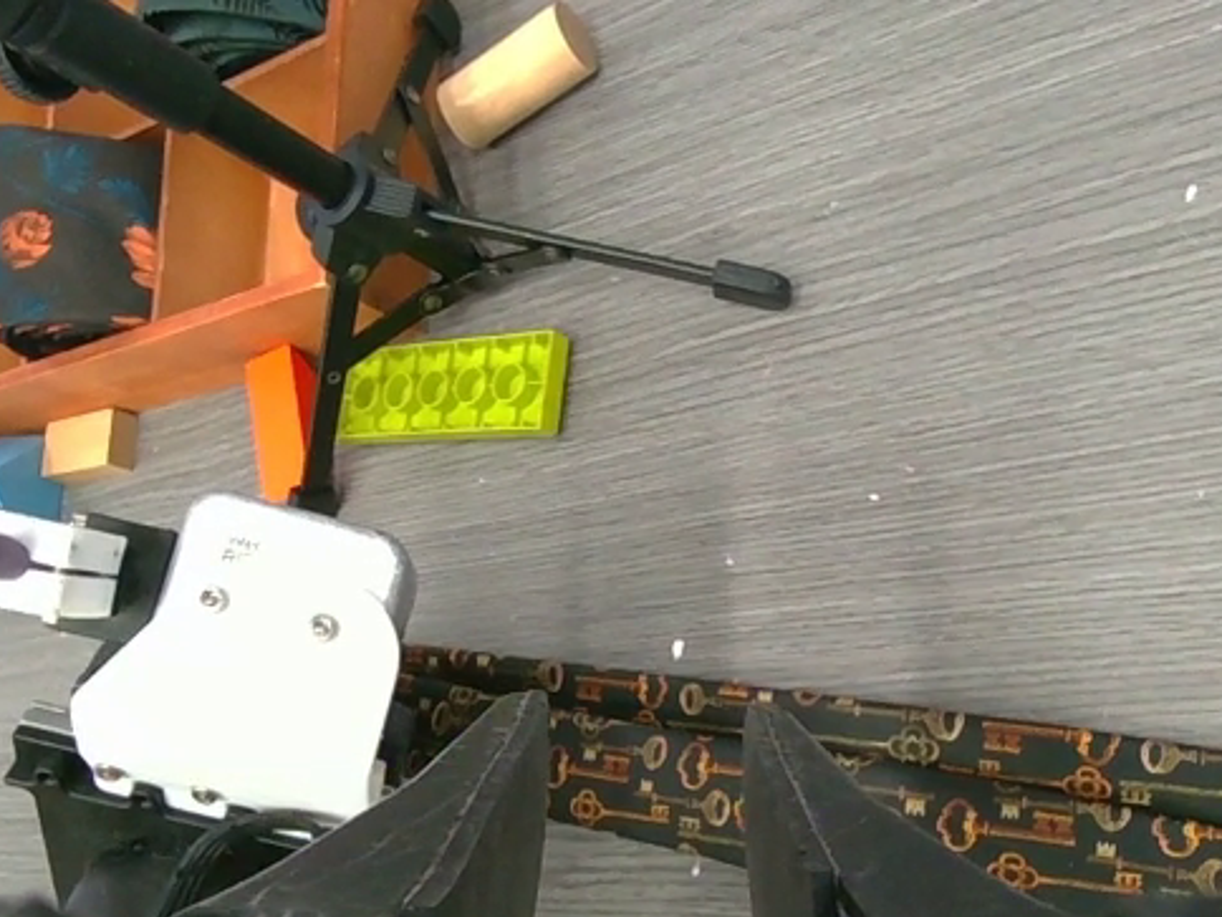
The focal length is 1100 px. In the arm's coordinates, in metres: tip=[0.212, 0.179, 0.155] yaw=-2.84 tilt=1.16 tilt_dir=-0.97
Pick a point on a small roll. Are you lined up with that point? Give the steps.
Small roll: at (531, 69)
Spot straight below the gripper: (962, 770)
Error right in the image ≈ -0.123 m
Error up in the image ≈ 0.225 m
Image right, in the arm's axes = (cos(yaw), sin(yaw)) = (cos(-2.84), sin(-2.84)) = (-0.955, -0.297)
Image up, in the arm's axes = (-sin(yaw), cos(yaw)) = (0.297, -0.955)
Move = error right × image right + error up × image up = -0.123 × (-0.955, -0.297) + 0.225 × (0.297, -0.955) = (0.184, -0.178) m
Goal = tip + move = (0.212, 0.179) + (0.184, -0.178) = (0.396, 0.001) m
Distance to move = √(0.184² + (-0.178)²) = 0.256 m
Lined up (within 0.02 m)? 0.256 ≥ 0.02, so no
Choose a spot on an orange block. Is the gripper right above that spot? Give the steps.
Orange block: at (278, 372)
Spot straight below the gripper: (962, 770)
Error right in the image ≈ -0.237 m
Error up in the image ≈ 0.145 m
Image right, in the arm's axes = (cos(yaw), sin(yaw)) = (cos(-2.84), sin(-2.84)) = (-0.955, -0.297)
Image up, in the arm's axes = (-sin(yaw), cos(yaw)) = (0.297, -0.955)
Move = error right × image right + error up × image up = -0.237 × (-0.955, -0.297) + 0.145 × (0.297, -0.955) = (0.269, -0.068) m
Goal = tip + move = (0.212, 0.179) + (0.269, -0.068) = (0.481, 0.111) m
Distance to move = √(0.269² + (-0.068)²) = 0.277 m
Lined up (within 0.02 m)? 0.277 ≥ 0.02, so no
